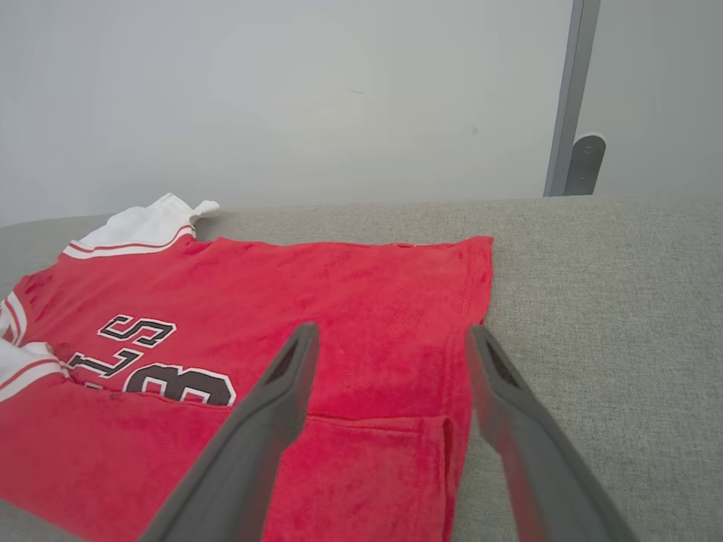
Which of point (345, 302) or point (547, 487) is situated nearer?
point (547, 487)

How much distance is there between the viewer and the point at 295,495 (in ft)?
0.65

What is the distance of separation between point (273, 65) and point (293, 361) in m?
0.49

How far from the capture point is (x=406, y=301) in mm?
260

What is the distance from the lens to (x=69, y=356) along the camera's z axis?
0.30 meters

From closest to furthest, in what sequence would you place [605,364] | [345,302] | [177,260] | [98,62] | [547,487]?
1. [547,487]
2. [605,364]
3. [345,302]
4. [177,260]
5. [98,62]

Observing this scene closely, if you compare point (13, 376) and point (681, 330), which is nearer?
point (681, 330)

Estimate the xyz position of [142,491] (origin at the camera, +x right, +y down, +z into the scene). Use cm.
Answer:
(-12.3, 12.5, 21.4)

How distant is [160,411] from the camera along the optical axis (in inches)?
9.53

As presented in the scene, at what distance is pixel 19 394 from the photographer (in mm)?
284

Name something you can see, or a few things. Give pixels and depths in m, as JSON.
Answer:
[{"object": "pale wall", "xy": [206, 91], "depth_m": 0.538}]

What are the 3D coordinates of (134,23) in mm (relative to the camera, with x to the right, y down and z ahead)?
(-293, -319, 484)

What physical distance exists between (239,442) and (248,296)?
9.30 inches

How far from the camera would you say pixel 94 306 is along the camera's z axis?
13.66 inches

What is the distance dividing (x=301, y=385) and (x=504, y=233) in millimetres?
242

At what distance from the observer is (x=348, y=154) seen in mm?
563

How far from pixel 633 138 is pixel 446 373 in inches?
20.87

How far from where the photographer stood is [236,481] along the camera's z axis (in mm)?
65
